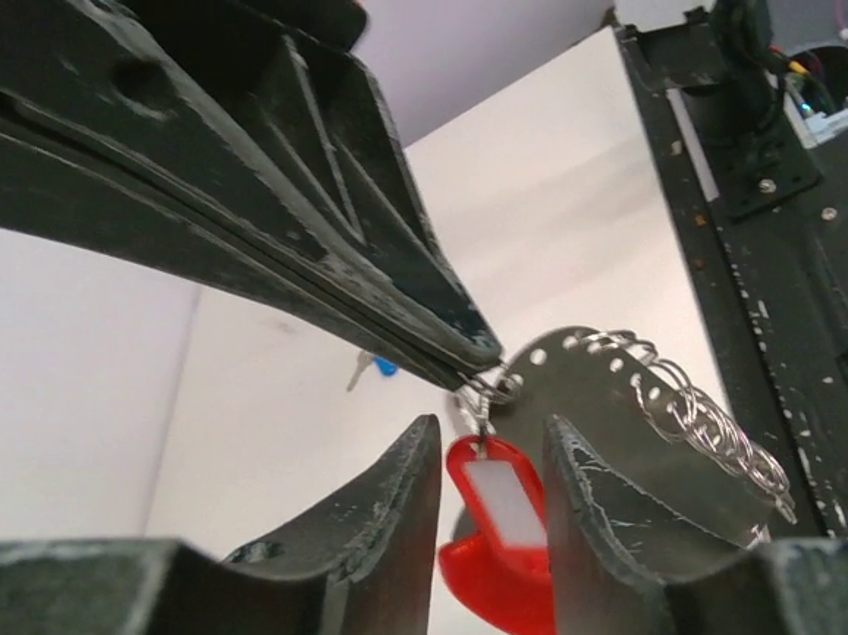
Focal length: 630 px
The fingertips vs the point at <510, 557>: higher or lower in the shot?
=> higher
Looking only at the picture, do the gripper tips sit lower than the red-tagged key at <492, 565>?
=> no
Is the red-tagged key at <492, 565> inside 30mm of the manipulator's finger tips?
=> no
